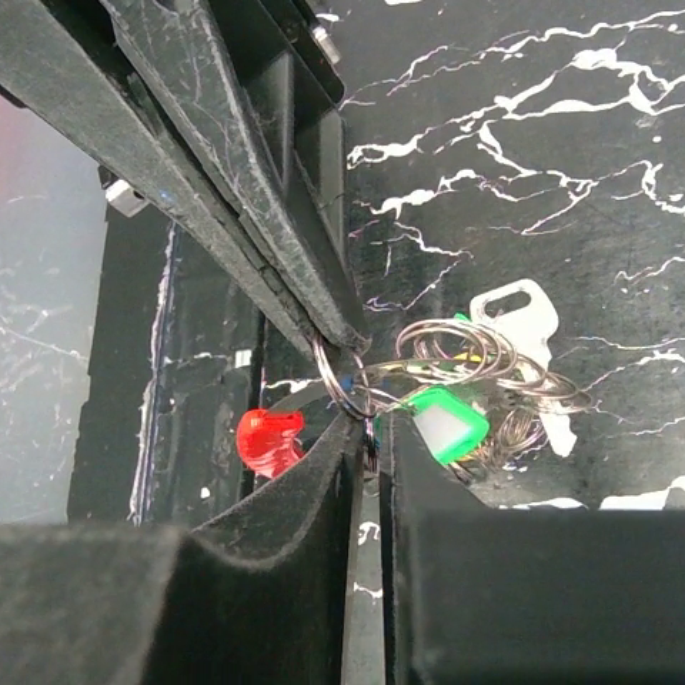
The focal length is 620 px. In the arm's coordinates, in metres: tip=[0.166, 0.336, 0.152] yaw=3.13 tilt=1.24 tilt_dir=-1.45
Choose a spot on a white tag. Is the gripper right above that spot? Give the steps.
White tag: at (525, 324)
Where the gripper would land: (498, 485)
Gap right in the picture: about 0.018 m
Gap up in the picture: about 0.071 m
Picture right, in the arm's axes = (cos(yaw), sin(yaw)) = (cos(3.13), sin(3.13)) = (-1.000, 0.012)
Picture up, in the arm's axes = (-sin(yaw), cos(yaw)) = (-0.012, -1.000)
Move = gap right * picture right + gap up * picture up = 0.018 * (-1.000, 0.012) + 0.071 * (-0.012, -1.000) = (-0.019, -0.071) m
Goal = tip + move = (0.166, 0.336) + (-0.019, -0.071) = (0.147, 0.265) m
Distance to move = sqrt((-0.019)^2 + (-0.071)^2) = 0.073 m
Lined up (within 0.02 m)? 0.073 >= 0.02, so no
